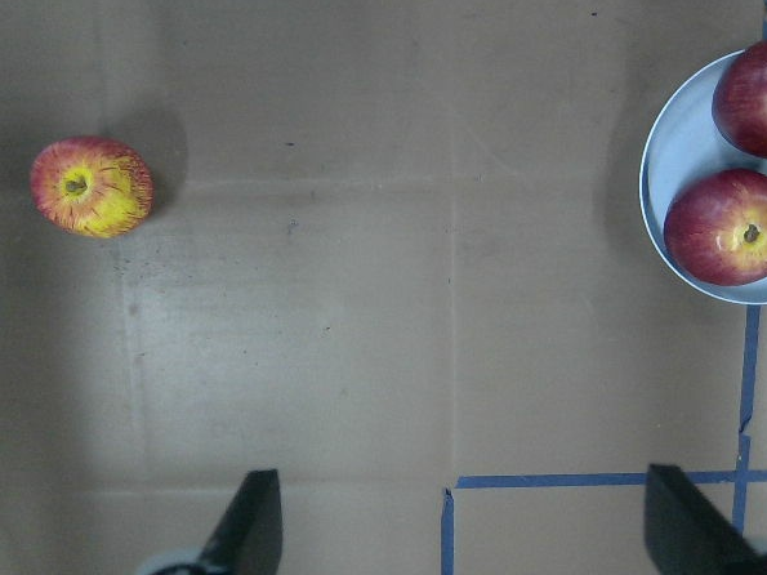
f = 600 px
To line the hand up with the apple seen at (x=90, y=182), how far left or right, and how far up or down?
Slide 9 in to the left and 3 in up.
Tell me the distance from the viewpoint to the apple seen at (x=90, y=182).
About 15 in.
